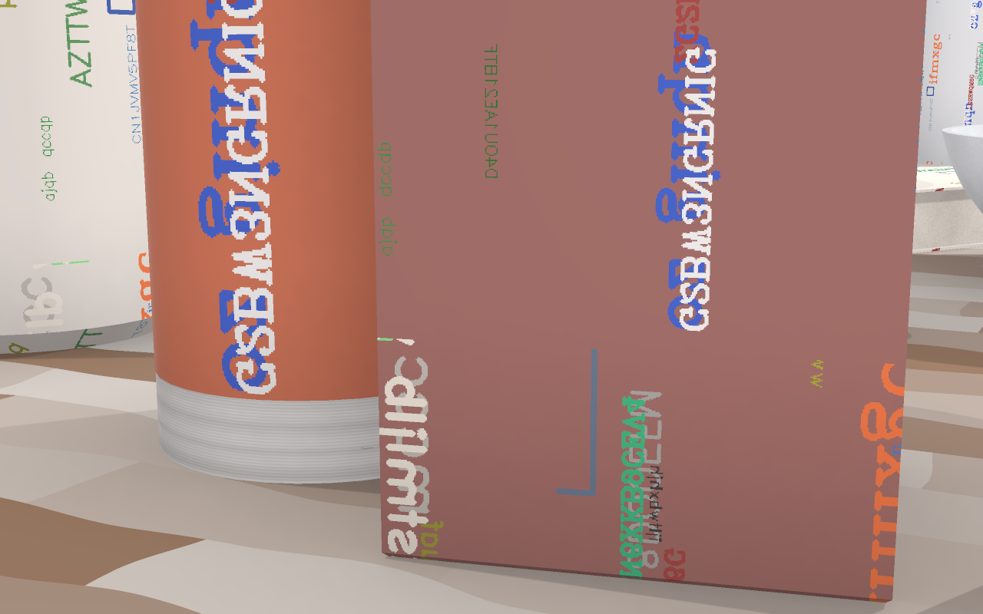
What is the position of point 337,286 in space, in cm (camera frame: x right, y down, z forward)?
(-2.6, -0.3, 22.1)

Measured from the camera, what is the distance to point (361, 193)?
22.0 centimetres

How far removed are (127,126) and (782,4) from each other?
21.2 centimetres

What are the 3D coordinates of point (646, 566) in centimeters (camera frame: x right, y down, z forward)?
(2.2, 3.7, 18.3)

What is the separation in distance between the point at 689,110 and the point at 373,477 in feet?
0.308

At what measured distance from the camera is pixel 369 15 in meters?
0.215

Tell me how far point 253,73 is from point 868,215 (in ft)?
0.340

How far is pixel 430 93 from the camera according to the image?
17.8cm

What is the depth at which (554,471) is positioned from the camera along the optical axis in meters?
0.184

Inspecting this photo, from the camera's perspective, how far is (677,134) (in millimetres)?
171

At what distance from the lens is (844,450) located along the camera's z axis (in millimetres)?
173

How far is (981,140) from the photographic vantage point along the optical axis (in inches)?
15.85

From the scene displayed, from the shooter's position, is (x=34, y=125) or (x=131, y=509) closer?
(x=131, y=509)

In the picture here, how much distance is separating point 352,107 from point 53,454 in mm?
90

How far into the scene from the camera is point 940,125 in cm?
61.2

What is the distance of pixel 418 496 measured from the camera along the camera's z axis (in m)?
0.190

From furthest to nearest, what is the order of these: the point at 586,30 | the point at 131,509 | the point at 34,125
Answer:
the point at 34,125 > the point at 131,509 > the point at 586,30

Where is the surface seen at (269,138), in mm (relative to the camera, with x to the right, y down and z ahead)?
(-37, -28, 216)

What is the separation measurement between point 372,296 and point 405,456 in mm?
42

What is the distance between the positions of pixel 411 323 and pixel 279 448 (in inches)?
2.10

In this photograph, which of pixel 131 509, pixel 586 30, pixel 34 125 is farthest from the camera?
pixel 34 125

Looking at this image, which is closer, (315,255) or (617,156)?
(617,156)

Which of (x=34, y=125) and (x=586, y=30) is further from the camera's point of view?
(x=34, y=125)
